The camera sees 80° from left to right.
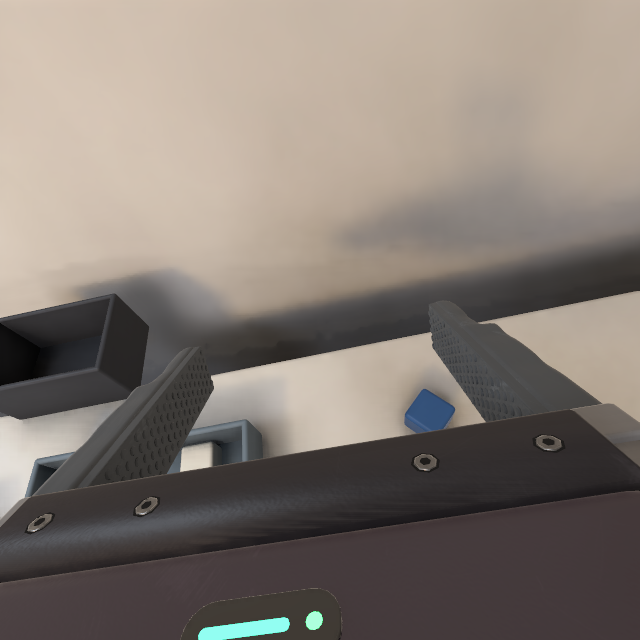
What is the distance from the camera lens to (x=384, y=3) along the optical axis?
253 mm

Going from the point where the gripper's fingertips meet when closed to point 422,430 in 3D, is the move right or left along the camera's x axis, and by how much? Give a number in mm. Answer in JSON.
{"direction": "right", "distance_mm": 76}

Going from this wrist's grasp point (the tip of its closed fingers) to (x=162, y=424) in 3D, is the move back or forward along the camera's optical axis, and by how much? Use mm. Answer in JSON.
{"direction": "back", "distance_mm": 49}

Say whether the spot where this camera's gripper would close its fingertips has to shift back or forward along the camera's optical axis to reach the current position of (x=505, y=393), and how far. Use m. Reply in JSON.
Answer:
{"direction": "back", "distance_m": 0.081}

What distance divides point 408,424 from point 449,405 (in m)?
0.034

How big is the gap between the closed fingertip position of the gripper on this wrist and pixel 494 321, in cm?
21.6

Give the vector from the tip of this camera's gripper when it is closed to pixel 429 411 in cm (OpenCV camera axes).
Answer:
(8.2, 5.4, 9.2)

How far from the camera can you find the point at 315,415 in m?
0.314

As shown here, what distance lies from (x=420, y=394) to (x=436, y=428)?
2.7 cm

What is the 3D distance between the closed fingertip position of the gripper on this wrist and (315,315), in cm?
35.8

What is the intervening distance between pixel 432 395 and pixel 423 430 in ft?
0.088

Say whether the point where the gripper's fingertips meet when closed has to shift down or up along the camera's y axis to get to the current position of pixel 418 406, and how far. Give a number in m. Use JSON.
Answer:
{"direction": "down", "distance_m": 0.051}

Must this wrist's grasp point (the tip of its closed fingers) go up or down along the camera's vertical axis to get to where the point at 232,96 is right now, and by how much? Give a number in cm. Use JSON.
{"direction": "up", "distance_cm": 18.4}

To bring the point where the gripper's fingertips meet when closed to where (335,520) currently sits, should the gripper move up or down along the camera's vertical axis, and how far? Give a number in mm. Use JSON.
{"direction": "down", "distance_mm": 17}

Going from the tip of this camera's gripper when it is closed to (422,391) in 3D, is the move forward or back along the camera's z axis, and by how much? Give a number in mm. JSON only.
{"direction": "forward", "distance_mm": 101}

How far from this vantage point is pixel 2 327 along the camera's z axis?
354 millimetres

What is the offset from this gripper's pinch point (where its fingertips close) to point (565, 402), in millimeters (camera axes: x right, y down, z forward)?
(59, 6, -96)

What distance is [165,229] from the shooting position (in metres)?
0.382

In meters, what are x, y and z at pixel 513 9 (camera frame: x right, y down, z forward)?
(0.136, -0.218, 0.266)

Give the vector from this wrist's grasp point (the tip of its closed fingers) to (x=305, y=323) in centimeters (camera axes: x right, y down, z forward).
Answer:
(-2.0, -0.8, 37.1)
